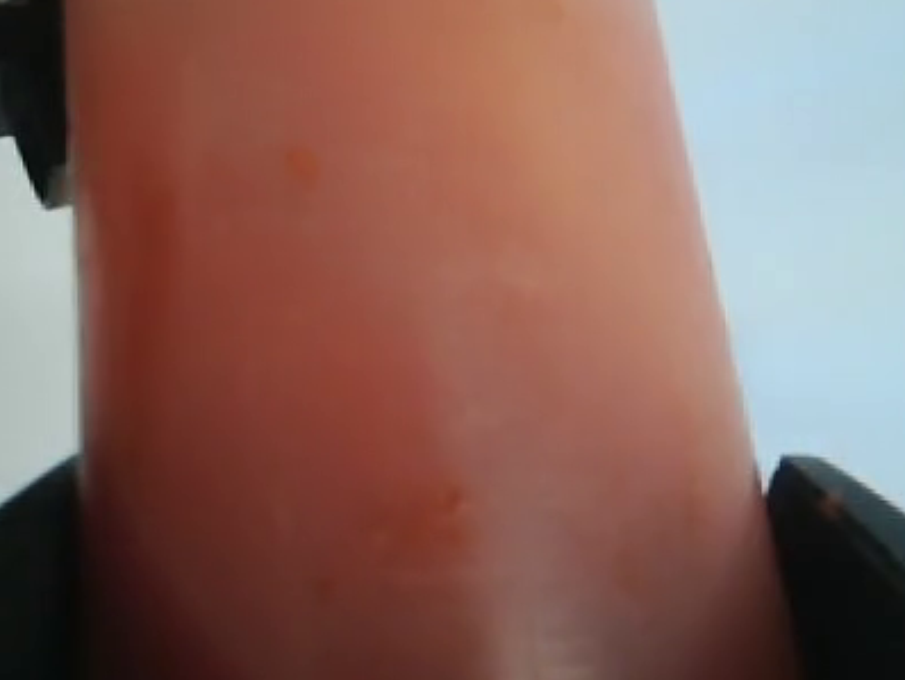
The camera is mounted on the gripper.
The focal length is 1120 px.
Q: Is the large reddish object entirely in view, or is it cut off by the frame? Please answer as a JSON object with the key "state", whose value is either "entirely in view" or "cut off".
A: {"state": "cut off"}
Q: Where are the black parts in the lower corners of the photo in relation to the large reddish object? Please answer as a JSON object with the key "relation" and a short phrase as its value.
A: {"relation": "one on either side of it"}
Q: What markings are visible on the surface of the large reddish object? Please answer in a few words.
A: Small orange-red spots
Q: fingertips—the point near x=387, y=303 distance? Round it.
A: ~4 cm.
